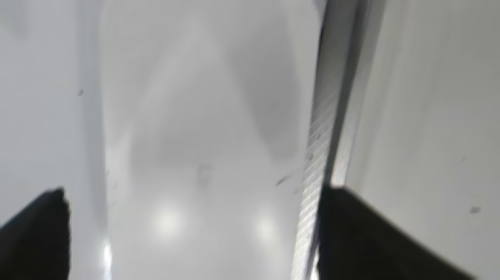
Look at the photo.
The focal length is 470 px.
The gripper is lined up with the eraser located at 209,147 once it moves 1 centimetre to the right and 1 centimetre up.
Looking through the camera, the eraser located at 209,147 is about 14 centimetres away.
